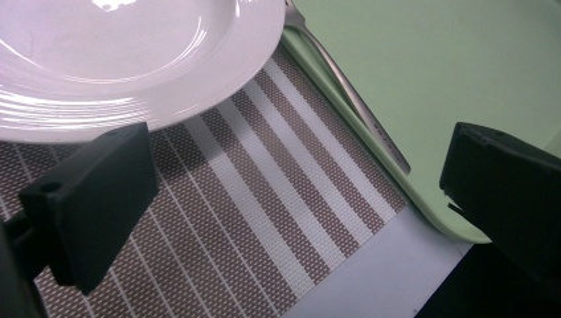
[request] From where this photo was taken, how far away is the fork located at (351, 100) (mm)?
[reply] 200 mm
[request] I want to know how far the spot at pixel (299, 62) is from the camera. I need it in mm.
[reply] 206 mm
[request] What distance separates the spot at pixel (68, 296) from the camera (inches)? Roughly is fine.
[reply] 5 in
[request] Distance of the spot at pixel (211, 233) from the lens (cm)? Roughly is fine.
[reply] 15 cm
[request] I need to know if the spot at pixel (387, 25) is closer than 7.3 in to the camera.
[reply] no
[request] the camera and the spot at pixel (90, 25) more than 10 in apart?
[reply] no
